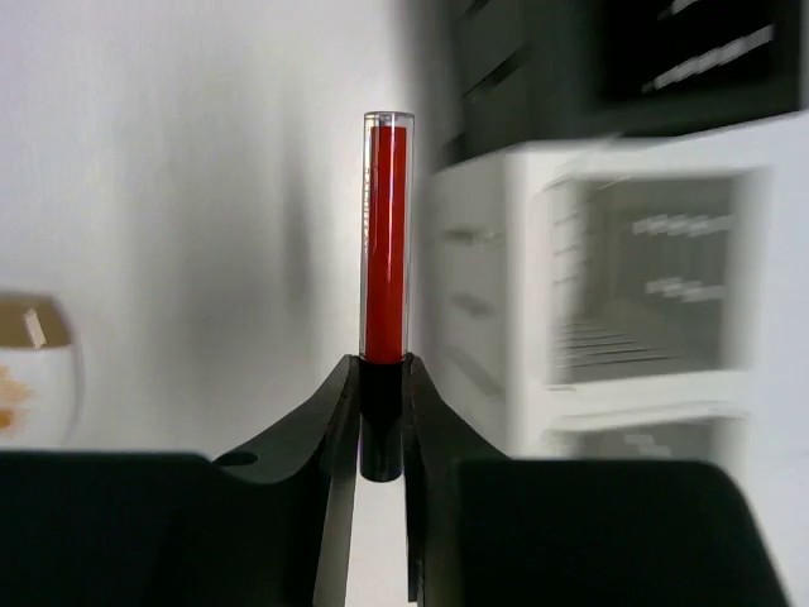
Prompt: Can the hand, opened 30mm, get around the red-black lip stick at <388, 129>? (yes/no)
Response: Yes

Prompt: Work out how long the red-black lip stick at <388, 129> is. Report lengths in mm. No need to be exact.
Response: 102

